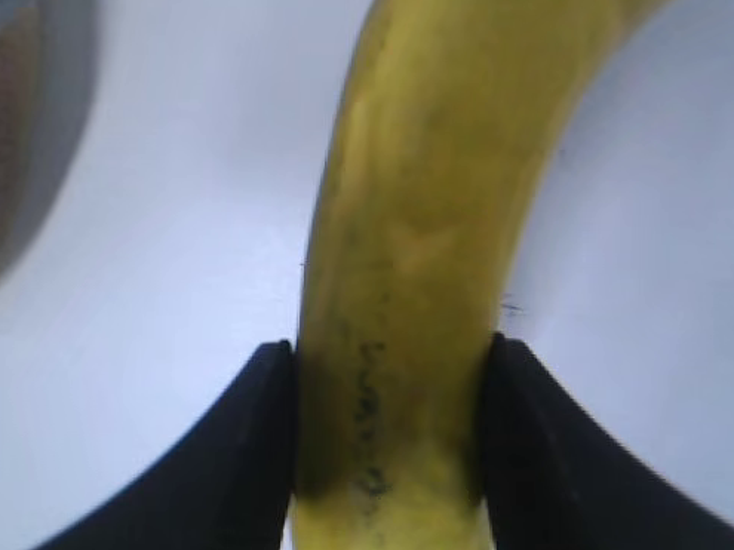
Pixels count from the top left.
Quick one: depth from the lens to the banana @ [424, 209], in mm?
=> 101
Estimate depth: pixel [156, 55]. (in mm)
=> 183
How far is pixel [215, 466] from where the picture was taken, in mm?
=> 84
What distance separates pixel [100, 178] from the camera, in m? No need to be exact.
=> 0.19
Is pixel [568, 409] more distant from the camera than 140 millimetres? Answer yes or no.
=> No
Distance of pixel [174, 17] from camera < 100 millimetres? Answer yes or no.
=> No
